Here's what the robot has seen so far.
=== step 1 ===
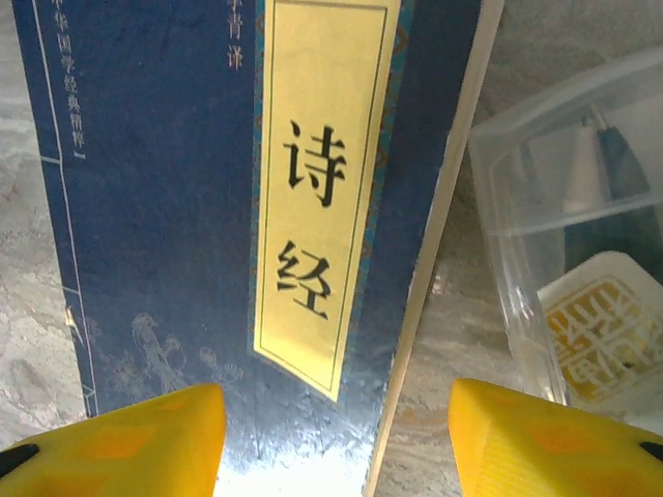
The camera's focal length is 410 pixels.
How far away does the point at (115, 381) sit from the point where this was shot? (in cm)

16.2

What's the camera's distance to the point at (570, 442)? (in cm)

6.8

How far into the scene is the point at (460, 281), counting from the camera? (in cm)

10.1

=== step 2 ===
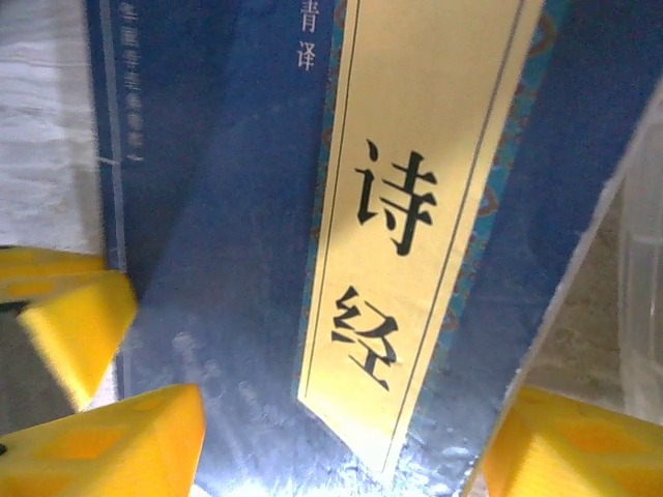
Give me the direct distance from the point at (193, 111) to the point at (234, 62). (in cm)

1.8

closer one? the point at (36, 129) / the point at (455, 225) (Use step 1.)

point at (455, 225)

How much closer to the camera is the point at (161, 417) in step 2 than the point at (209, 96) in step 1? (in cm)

2.1

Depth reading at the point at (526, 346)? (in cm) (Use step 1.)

9.4

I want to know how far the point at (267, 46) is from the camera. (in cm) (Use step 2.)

8.4

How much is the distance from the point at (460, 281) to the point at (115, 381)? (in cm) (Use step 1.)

14.2

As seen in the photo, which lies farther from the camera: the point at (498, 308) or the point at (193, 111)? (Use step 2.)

point at (193, 111)

